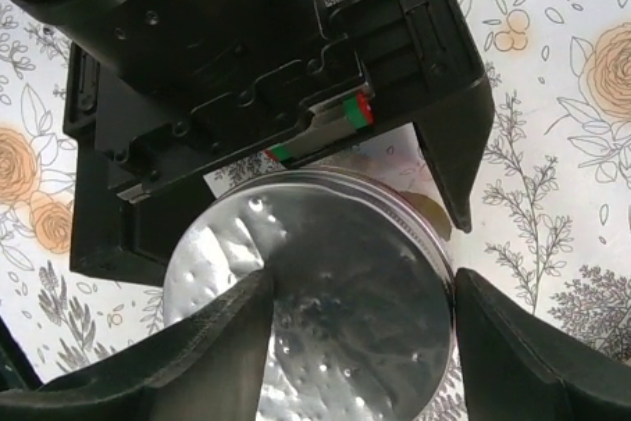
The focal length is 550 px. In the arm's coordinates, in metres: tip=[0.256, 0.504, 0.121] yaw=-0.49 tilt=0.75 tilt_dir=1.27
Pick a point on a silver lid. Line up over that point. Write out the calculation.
Silver lid: pixel (339, 331)
Spot straight below the gripper: (362, 281)
Gap right in the image ≈ -0.007 m
Gap up in the image ≈ -0.015 m
Image right, in the arm's axes = (cos(yaw), sin(yaw)) = (cos(-0.49), sin(-0.49)) = (0.882, -0.471)
Image up, in the arm's axes = (-sin(yaw), cos(yaw)) = (0.471, 0.882)
Move = gap right × image right + gap up × image up = -0.007 × (0.882, -0.471) + (-0.015) × (0.471, 0.882) = (-0.013, -0.010) m
New position = tip + move = (0.256, 0.504) + (-0.013, -0.010) = (0.243, 0.494) m
Distance to move = √((-0.013)² + (-0.010)²) = 0.016 m
Lined up before the move (within 0.02 m)? 0.016 < 0.02, so yes
